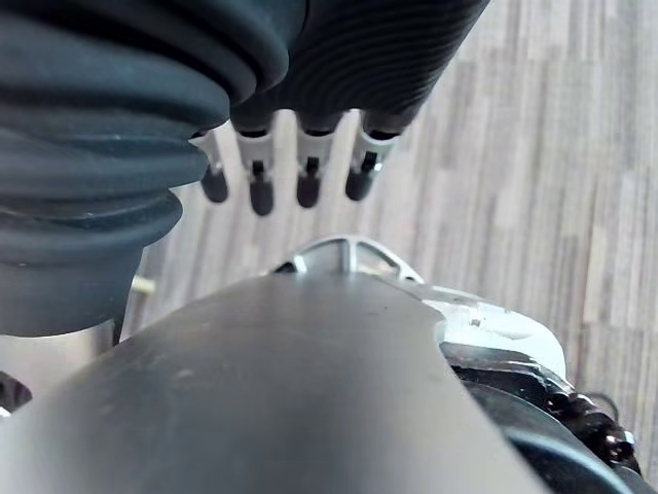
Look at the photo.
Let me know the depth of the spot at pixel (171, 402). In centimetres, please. about 7.6 centimetres
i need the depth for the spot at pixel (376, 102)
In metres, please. about 0.117 metres
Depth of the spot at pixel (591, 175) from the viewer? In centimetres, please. about 55.5 centimetres
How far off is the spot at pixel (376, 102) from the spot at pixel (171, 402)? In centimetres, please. about 11.8 centimetres
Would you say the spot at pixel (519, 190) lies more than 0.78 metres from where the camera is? no
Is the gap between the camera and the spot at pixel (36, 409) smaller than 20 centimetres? yes
